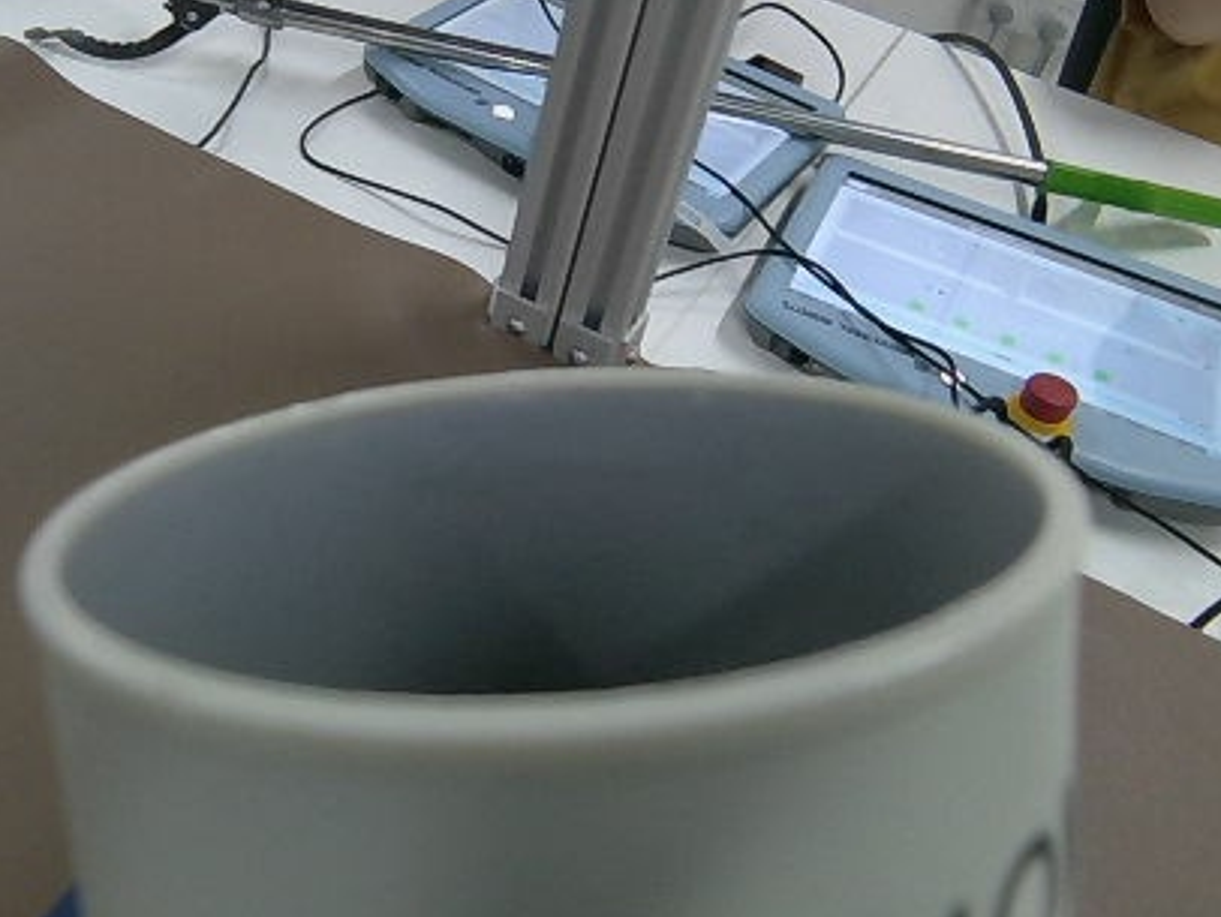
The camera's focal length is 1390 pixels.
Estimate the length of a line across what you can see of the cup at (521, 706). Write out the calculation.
Physical size ~ 7.3 cm
Endpoints: (52, 706), (1072, 706)
Apparent size = 1072 - 52 = 1020 px
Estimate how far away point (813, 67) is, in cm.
112.4
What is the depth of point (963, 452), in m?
0.127
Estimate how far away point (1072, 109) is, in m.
1.142
